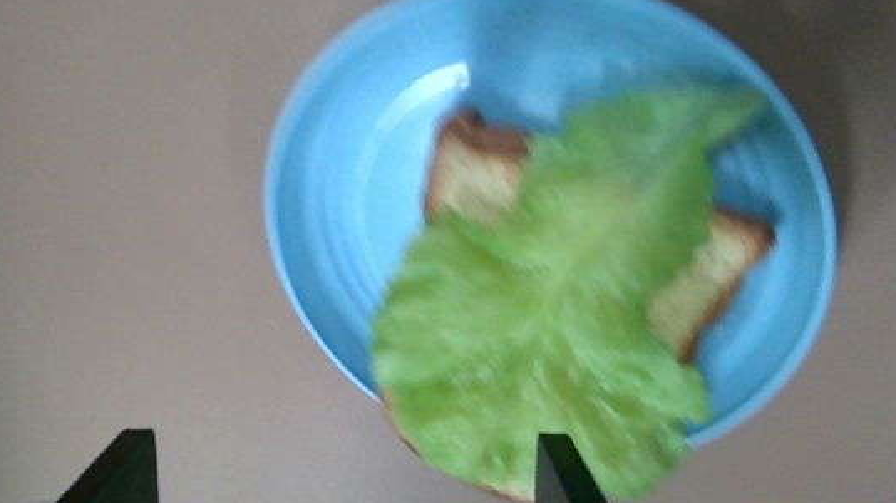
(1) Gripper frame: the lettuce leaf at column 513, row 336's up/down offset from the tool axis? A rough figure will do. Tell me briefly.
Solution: Just 17 mm up.
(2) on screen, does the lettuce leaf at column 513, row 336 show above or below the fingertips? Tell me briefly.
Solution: In the camera image, the lettuce leaf at column 513, row 336 is above the fingertips.
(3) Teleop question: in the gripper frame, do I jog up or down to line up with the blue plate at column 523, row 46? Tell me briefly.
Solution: Move up.
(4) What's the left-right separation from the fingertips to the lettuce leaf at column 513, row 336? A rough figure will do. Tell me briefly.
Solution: 47 mm right or so.
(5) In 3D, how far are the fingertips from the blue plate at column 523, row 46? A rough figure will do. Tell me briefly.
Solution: 136 mm.
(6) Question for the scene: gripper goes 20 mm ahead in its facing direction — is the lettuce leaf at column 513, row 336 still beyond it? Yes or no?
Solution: Yes
